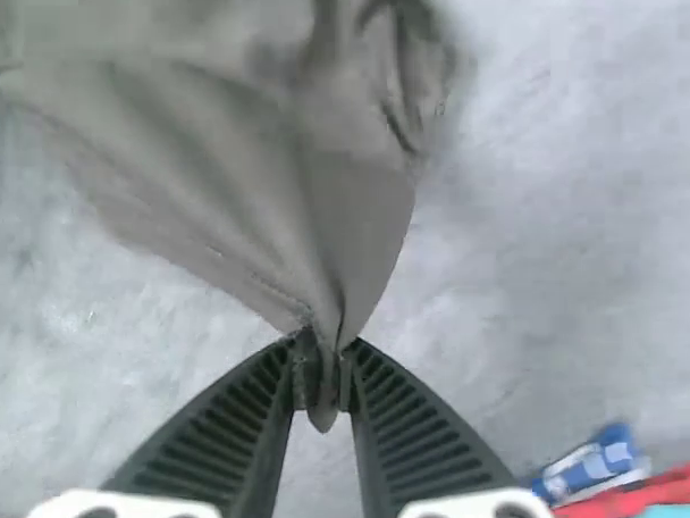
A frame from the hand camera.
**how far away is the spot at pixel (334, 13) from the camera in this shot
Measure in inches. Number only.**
8.6

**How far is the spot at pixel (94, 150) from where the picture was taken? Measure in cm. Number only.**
21.4

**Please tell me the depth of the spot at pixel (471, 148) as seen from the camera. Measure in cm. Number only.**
25.1

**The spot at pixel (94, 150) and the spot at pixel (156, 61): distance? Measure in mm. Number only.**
44

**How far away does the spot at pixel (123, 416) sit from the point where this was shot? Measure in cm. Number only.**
26.2

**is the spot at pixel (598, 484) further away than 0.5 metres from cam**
No.

